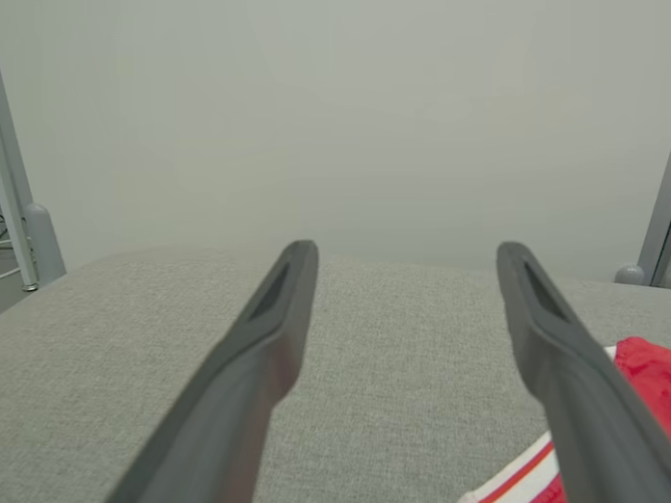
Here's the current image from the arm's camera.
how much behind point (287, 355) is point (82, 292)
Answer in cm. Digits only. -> 34.3
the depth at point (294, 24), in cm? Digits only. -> 63.1
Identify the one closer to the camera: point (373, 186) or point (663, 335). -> point (663, 335)
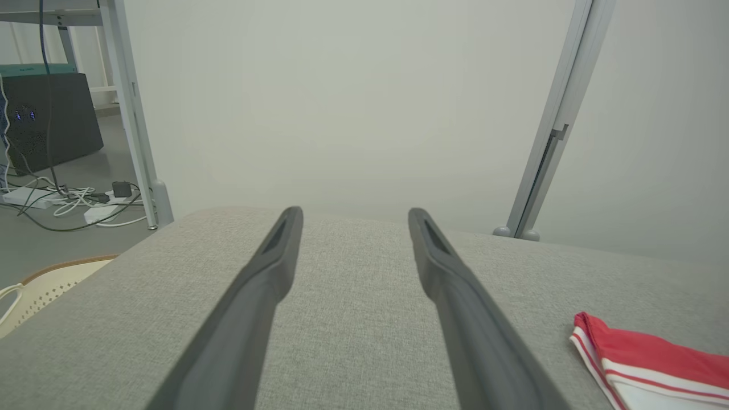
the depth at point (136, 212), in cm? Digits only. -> 110.6
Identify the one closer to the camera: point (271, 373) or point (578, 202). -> point (271, 373)
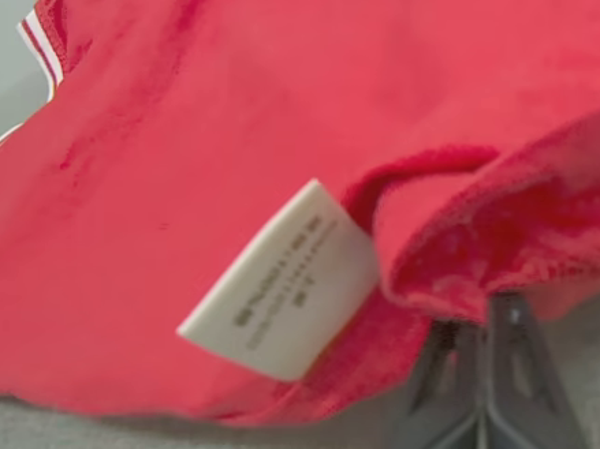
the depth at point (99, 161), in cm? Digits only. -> 30.5
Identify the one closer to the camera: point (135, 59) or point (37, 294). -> point (37, 294)
